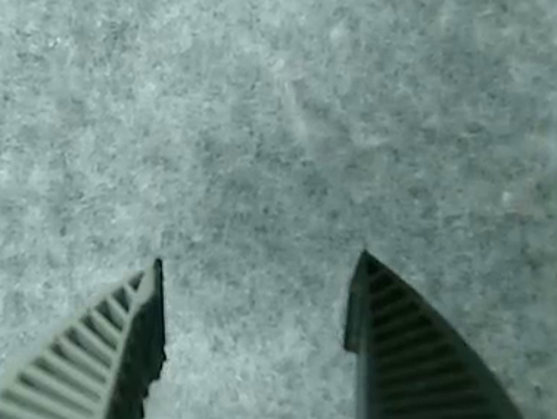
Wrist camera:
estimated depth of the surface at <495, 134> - 139mm
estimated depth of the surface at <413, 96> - 139mm
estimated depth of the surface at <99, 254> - 141mm
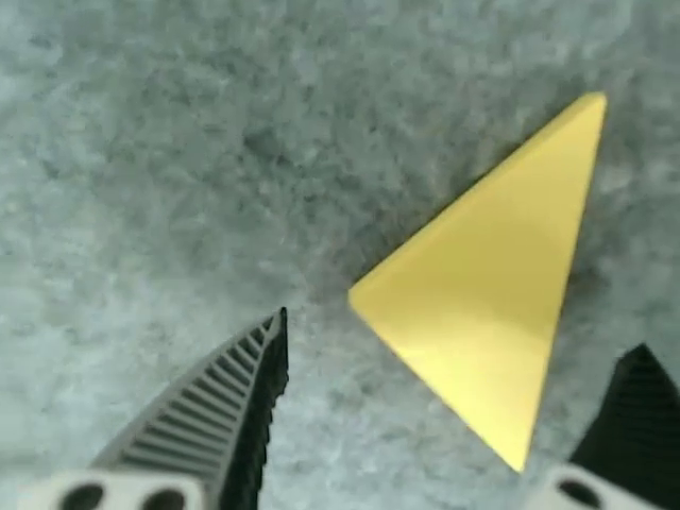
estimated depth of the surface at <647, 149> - 108mm
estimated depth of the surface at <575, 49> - 102mm
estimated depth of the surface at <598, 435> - 84mm
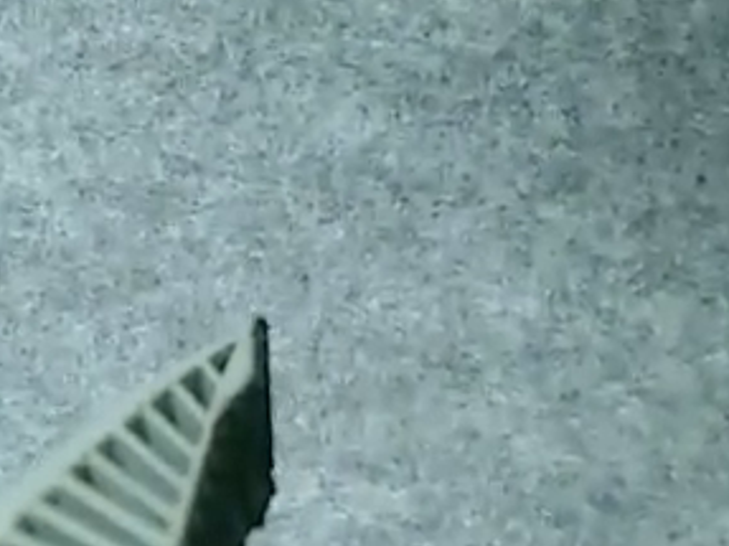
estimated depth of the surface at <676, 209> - 179mm
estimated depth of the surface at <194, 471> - 104mm
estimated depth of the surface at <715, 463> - 185mm
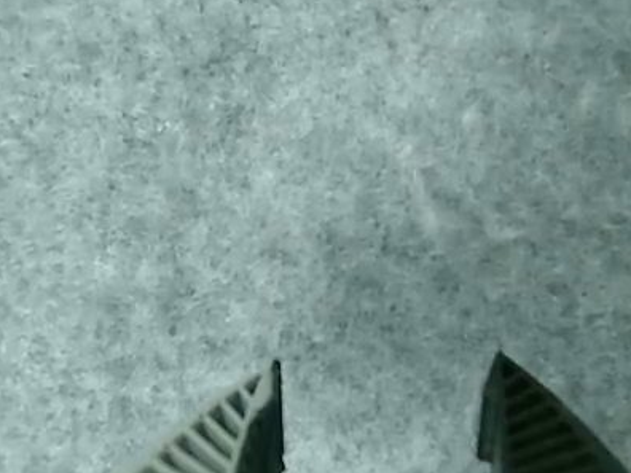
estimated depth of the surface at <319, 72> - 142mm
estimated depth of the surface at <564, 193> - 135mm
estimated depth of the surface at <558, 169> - 136mm
